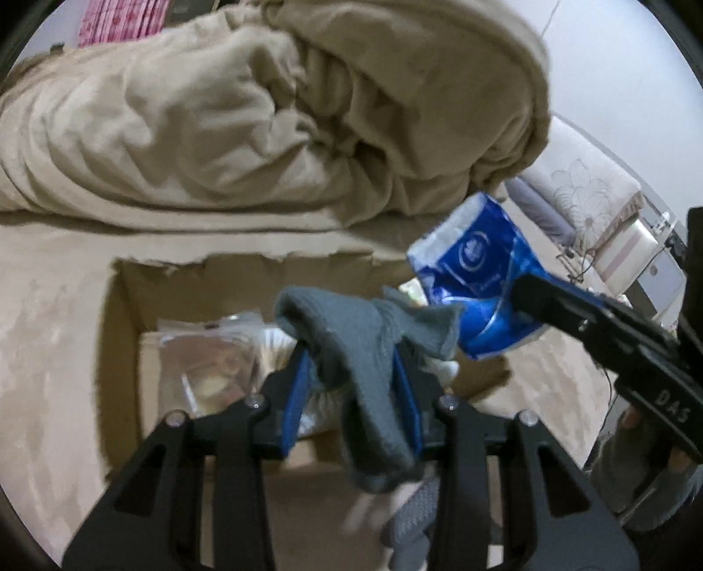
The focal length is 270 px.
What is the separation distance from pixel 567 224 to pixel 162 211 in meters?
1.183

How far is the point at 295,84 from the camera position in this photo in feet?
0.741

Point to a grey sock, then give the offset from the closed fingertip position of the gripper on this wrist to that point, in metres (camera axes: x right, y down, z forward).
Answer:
[365, 352], offset (0.006, -0.010, -0.034)

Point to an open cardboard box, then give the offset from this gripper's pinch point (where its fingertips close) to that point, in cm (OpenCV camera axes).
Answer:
(132, 308), offset (-13.8, -2.0, -0.1)

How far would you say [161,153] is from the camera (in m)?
0.178

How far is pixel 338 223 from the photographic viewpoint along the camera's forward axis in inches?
12.80

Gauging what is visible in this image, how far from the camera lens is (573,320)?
0.083m

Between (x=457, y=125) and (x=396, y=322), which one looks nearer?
(x=396, y=322)

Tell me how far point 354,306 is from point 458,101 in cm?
23.1

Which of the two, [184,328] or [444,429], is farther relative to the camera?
[184,328]

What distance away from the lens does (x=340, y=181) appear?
306mm

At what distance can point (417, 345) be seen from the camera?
0.113 metres

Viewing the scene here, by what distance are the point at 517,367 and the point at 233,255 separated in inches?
12.66

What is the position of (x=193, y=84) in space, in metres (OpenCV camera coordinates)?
(-0.133, -0.169, 0.153)

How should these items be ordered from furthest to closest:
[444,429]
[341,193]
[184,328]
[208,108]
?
1. [341,193]
2. [208,108]
3. [184,328]
4. [444,429]

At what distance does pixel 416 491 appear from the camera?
148 millimetres

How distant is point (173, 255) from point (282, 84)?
0.202 meters

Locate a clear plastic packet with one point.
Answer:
[207, 365]

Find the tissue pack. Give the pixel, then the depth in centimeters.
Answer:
(475, 281), 13.7 centimeters

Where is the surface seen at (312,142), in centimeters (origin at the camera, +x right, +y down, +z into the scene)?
(-4.1, -15.7, 26.9)

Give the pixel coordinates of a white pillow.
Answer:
(585, 185)

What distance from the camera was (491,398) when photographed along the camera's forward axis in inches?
8.97
